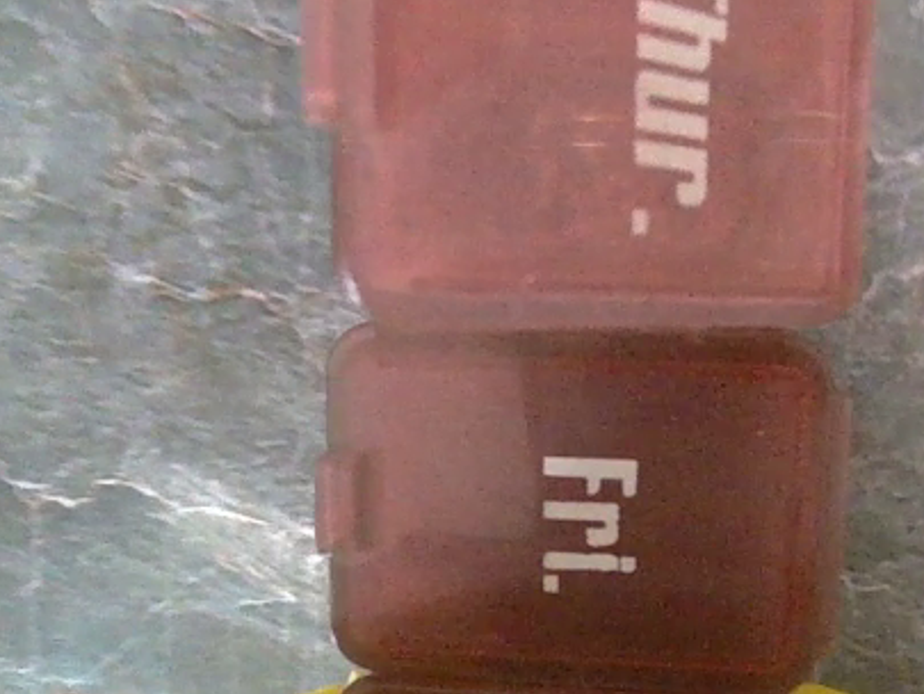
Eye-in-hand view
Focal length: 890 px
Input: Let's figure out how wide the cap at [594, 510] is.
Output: 2.7 cm
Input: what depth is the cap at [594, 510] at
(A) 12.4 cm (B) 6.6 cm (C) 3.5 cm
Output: B
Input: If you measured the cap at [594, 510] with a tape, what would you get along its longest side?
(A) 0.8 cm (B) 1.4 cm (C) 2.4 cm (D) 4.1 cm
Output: D
